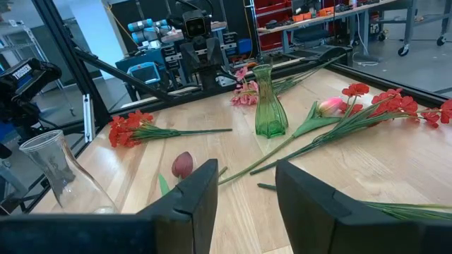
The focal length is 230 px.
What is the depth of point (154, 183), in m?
0.402
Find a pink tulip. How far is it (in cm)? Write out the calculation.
Position in the image: (330, 105)
Edges: (319, 112), (341, 100)
Apparent size = sqrt((341 - 319)^2 + (112 - 100)^2) = 25 px
Actual size ≈ 4.9 cm
Depth = focal length * actual size / apparent size = 230 * 4.9 / 25 = 45.1 cm
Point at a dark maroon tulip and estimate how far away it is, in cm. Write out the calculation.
Position in the image: (182, 164)
Edges: (173, 175), (191, 157)
Apparent size = sqrt((191 - 173)^2 + (175 - 157)^2) = 25 px
Actual size ≈ 4.2 cm
Depth = focal length * actual size / apparent size = 230 * 4.2 / 25 = 38.6 cm
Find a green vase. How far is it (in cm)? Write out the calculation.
Position in the image: (272, 123)
Edges: (269, 64), (272, 137)
Apparent size = sqrt((272 - 269)^2 + (137 - 64)^2) = 73 px
Actual size ≈ 13.5 cm
Depth = focal length * actual size / apparent size = 230 * 13.5 / 73 = 42.5 cm
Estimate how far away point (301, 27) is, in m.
3.284
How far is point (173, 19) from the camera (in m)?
0.569
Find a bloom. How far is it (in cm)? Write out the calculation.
Position in the image: (358, 88)
Edges: (342, 91), (369, 87)
Apparent size = sqrt((369 - 342)^2 + (91 - 87)^2) = 27 px
Actual size ≈ 5.3 cm
Depth = focal length * actual size / apparent size = 230 * 5.3 / 27 = 45.1 cm
